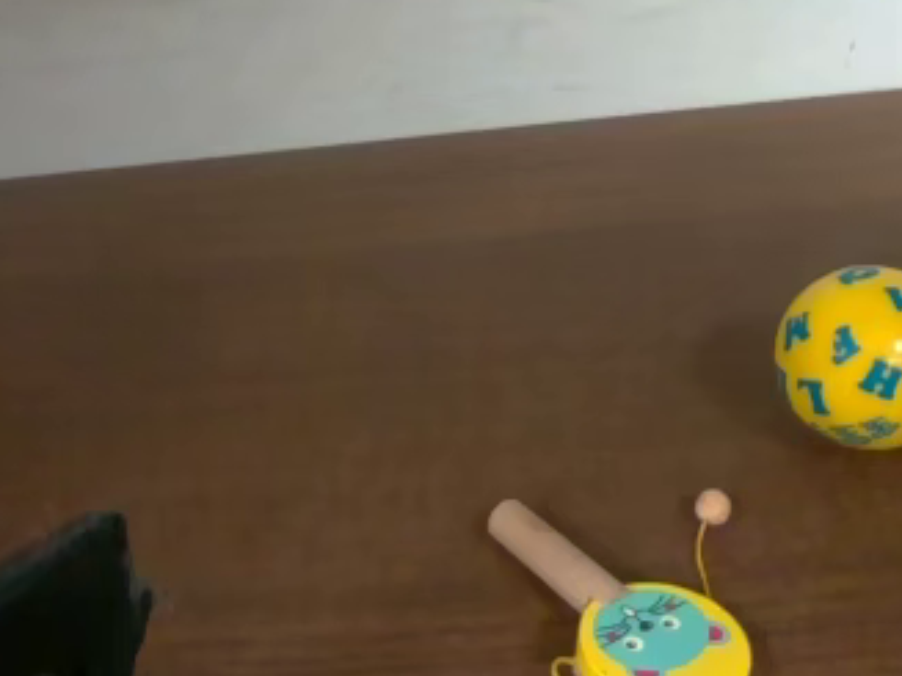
The lateral offset of the yellow ball near (867, 349) from the gripper fingertips is 10.2 cm right.
The along-axis distance from the fingertips to the yellow ball near (867, 349) works out to 19.4 cm.
